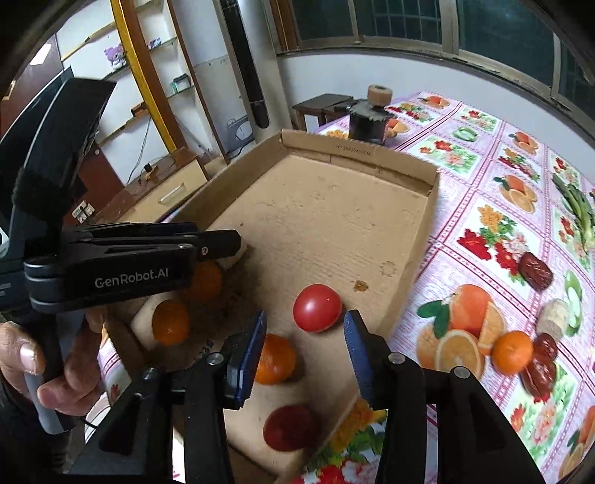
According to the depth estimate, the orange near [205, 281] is 16.2 cm from the camera.
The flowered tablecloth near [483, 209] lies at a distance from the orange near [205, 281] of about 29.6 cm.
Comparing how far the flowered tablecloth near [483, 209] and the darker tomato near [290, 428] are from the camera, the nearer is the darker tomato.
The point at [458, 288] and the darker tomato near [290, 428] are 16.3 cm apart.
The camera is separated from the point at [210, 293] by 16.5 cm.
